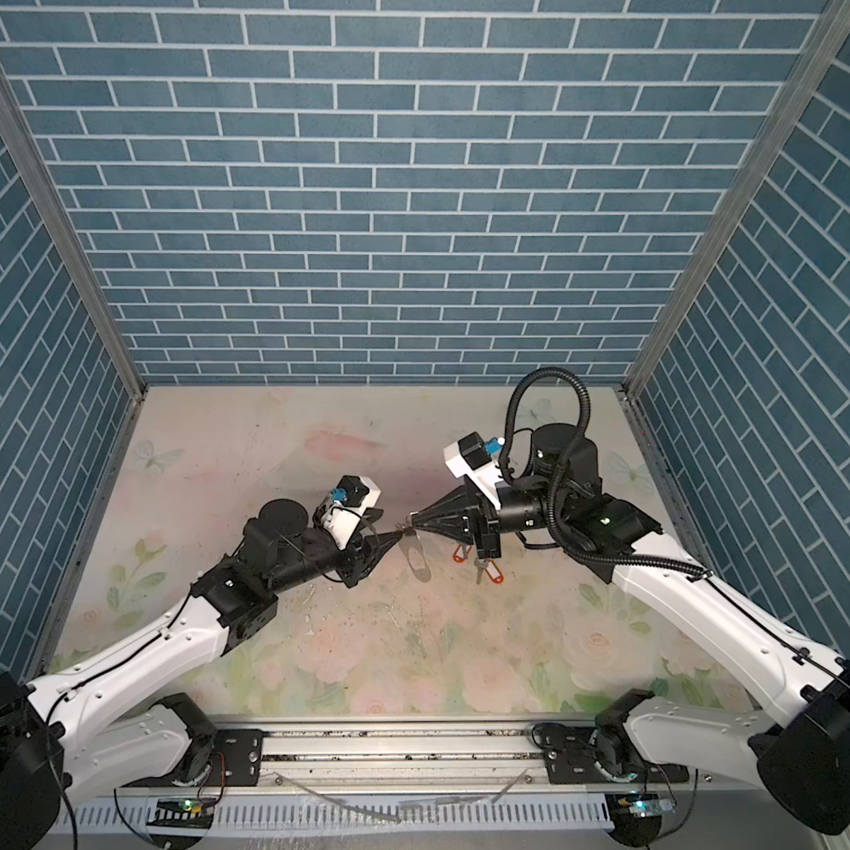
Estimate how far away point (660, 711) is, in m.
0.623
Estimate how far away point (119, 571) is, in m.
0.941
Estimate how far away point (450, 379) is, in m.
1.271
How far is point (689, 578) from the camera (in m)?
0.501
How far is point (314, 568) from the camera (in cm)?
65.2
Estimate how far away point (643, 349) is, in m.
1.193
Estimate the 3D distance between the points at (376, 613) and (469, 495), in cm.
36.5
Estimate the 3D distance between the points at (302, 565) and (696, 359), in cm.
90.8
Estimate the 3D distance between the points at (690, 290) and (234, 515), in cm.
102.0
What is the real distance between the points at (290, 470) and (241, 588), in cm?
50.3
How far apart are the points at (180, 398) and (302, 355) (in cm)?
31.0
